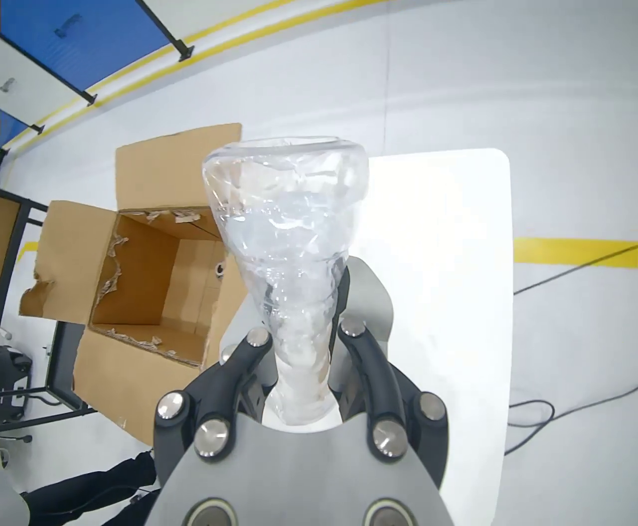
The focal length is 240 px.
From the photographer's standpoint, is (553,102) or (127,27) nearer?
(553,102)

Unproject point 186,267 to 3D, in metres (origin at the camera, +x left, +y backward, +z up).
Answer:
(0.303, -0.571, -0.014)

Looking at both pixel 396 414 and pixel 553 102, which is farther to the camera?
pixel 553 102

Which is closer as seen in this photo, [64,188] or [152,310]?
[152,310]

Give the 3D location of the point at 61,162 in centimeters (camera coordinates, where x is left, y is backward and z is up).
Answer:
(268.0, -236.5, 107.7)

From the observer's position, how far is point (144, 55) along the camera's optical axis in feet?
6.420

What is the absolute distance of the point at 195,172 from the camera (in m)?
0.379

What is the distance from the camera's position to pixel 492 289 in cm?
36.1

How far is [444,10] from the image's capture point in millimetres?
1227

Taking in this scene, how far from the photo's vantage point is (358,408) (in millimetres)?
72

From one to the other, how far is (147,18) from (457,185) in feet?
8.546

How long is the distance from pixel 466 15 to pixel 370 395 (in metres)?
1.965

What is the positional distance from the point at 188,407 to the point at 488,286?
1.392 feet

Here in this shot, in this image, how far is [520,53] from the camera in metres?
1.033

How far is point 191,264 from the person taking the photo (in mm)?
568

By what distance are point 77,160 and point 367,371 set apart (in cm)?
335.0

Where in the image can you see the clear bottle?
[286,249]

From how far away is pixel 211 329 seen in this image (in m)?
0.332
